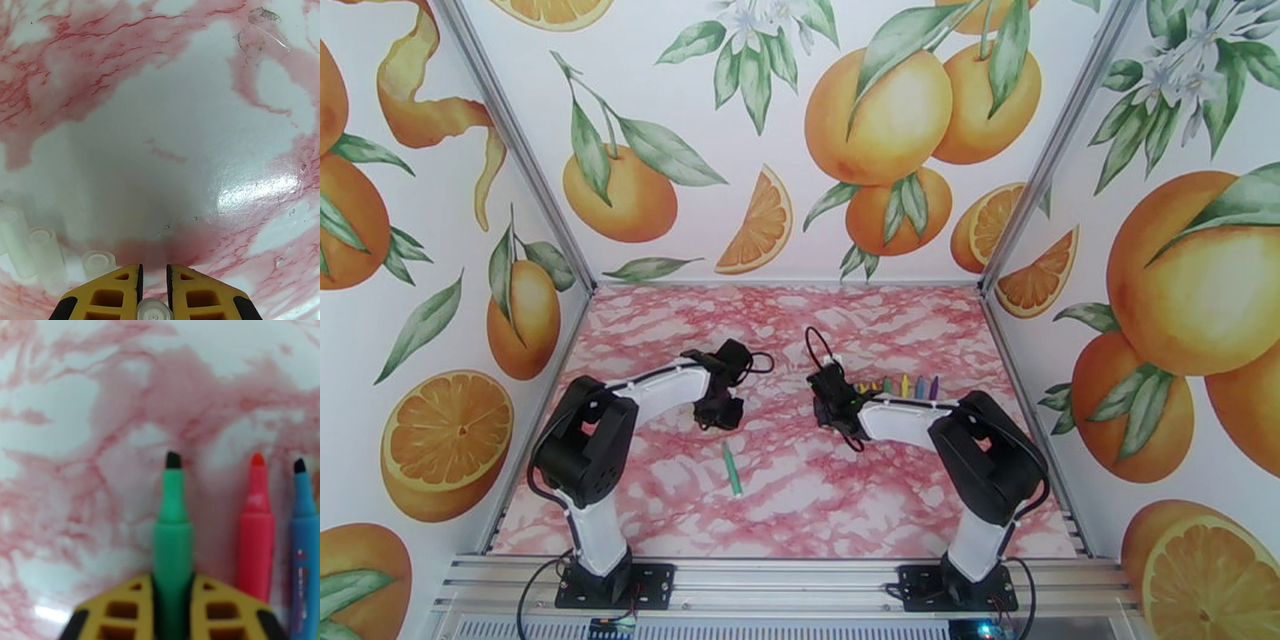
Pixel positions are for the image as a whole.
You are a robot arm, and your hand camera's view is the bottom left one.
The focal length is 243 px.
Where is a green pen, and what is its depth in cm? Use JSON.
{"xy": [172, 533], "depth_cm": 8.2}
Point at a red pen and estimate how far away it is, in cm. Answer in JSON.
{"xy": [256, 533], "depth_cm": 8.9}
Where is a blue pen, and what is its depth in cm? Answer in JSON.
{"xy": [307, 557], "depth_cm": 8.8}
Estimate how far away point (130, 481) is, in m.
0.102
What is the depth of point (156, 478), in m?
0.103
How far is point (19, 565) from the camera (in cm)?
9.4
